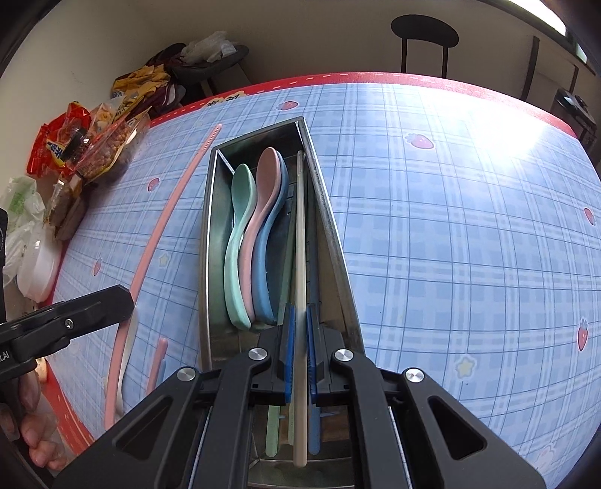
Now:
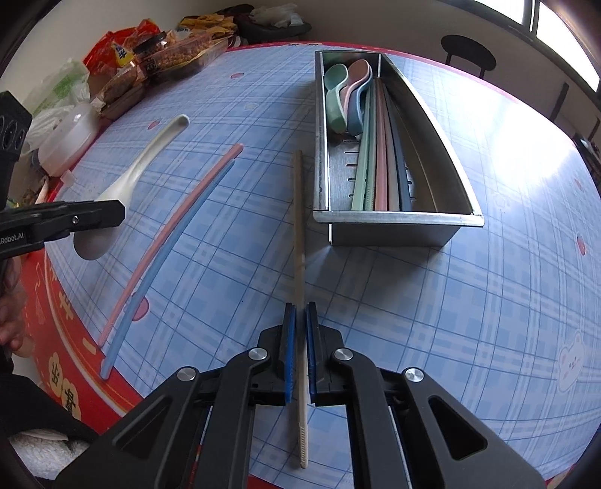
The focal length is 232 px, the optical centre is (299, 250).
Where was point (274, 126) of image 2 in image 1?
[186, 304]
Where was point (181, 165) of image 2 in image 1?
[129, 350]
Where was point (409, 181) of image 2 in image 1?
hidden
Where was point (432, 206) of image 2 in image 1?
hidden
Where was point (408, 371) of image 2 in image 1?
on the gripper
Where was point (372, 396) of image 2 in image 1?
on the gripper
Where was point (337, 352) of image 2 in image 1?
on the gripper
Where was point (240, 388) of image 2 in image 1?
on the gripper
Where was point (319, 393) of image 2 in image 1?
on the gripper
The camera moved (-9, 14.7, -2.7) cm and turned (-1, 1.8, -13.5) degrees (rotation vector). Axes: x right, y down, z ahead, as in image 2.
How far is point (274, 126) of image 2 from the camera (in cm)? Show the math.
Same point in image 1: (186, 304)
Lens distortion: too large to triangulate
Estimated depth ≈ 21.2 cm
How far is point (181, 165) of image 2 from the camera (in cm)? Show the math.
Same point in image 1: (129, 350)
Lens distortion: too large to triangulate
Estimated depth ≈ 20.7 cm
